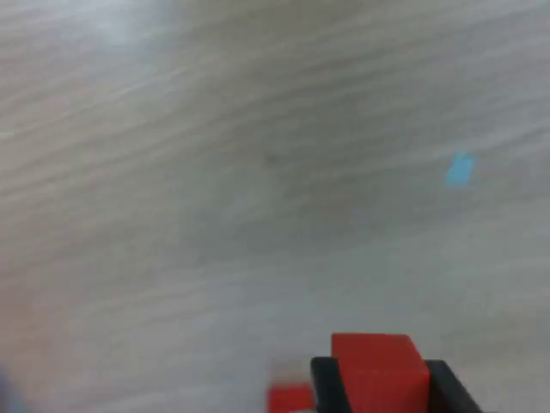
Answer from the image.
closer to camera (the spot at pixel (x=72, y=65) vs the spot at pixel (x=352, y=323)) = the spot at pixel (x=72, y=65)
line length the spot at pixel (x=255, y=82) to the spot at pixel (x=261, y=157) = 1.4 inches
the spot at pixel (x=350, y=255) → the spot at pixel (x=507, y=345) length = 3.8 inches
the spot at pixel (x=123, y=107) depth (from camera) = 9.6 inches
